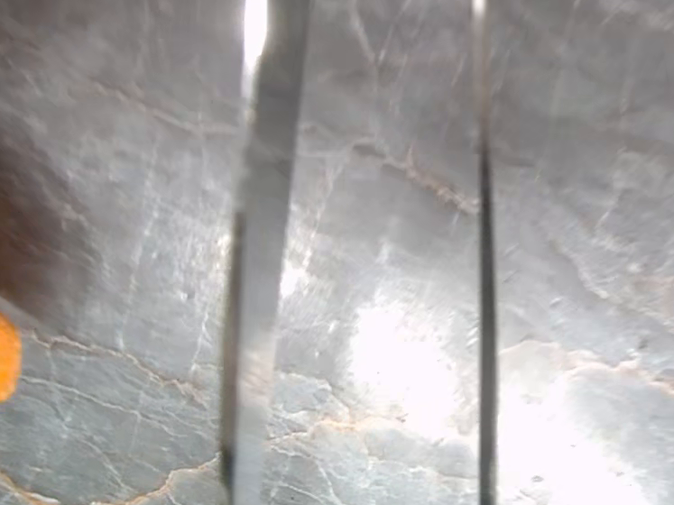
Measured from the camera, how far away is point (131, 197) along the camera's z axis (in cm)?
15.8

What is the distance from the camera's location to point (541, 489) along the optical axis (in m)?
0.17

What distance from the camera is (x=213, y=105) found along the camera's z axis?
0.15m

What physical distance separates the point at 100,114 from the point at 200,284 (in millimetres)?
42

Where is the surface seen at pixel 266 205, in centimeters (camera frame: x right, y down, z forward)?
(-1.5, -1.1, 15.4)

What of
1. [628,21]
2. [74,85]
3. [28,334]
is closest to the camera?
[628,21]

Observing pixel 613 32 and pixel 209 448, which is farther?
pixel 209 448

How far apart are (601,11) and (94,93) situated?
11.6cm

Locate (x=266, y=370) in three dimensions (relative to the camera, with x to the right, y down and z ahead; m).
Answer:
(-0.016, 0.028, 0.166)

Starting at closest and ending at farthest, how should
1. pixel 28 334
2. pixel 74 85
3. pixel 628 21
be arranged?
1. pixel 628 21
2. pixel 74 85
3. pixel 28 334

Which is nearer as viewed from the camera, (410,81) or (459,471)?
(410,81)

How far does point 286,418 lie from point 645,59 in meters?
0.12

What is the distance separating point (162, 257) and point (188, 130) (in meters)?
0.03

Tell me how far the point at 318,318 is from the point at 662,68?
0.337 feet

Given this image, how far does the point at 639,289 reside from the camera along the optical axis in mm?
144

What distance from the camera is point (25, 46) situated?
0.15m

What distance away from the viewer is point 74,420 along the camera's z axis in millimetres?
178

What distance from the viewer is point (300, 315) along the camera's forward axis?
0.16 m

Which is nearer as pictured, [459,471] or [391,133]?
[391,133]

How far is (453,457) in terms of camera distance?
166 mm

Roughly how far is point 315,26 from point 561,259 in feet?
0.26

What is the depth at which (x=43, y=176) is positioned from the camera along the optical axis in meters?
0.16

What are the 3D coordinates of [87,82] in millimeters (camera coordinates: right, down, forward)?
(-53, -36, 152)
